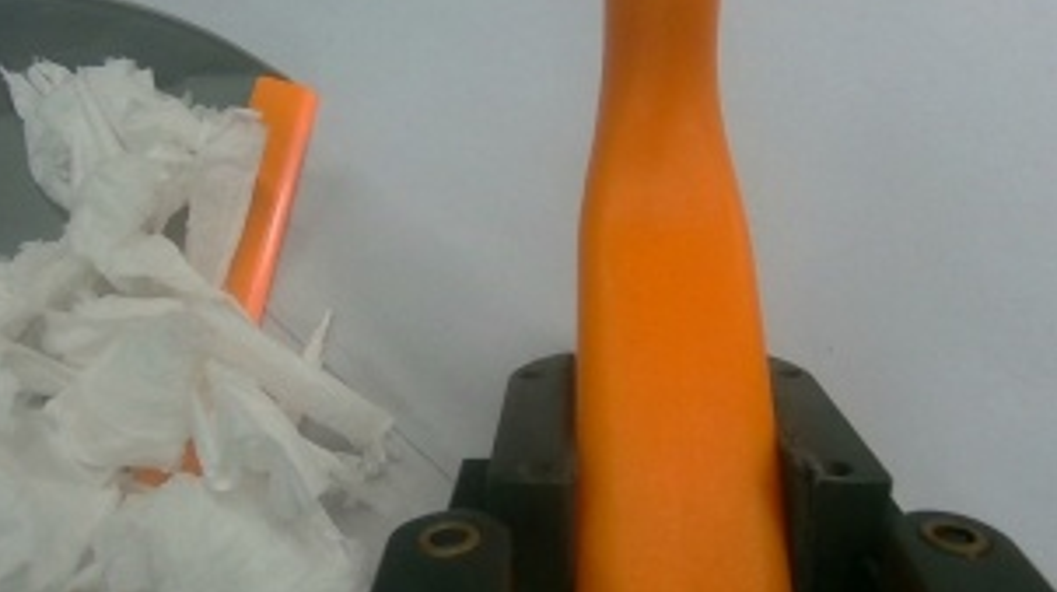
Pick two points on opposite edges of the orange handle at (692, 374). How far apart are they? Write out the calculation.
True size ≈ 2.2 cm
Opposite edges: (580, 378), (765, 372)
Size in pixels = sqrt((765 - 580)^2 + (378 - 372)^2) = 185 px
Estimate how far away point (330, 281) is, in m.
0.194
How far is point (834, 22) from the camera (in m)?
0.253
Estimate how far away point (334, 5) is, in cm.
24.8
